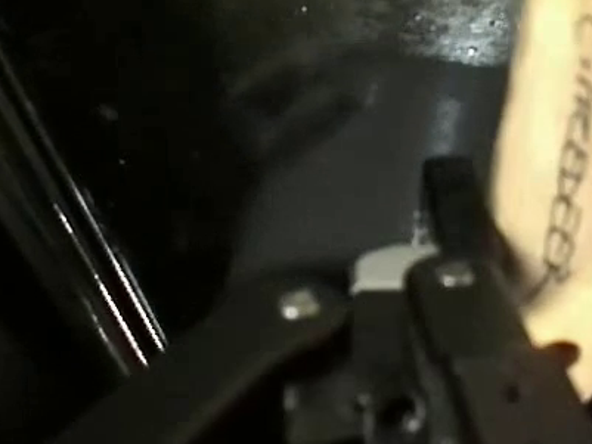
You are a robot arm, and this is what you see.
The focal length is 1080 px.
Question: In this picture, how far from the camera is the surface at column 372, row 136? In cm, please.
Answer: 36.7 centimeters

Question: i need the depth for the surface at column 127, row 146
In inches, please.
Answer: 16.5 inches

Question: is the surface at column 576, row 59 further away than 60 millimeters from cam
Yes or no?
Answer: Yes

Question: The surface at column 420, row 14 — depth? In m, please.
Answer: 0.315 meters

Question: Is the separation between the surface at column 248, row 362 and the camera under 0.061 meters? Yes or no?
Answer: No

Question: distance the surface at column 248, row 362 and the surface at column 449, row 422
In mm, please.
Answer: 24 millimeters

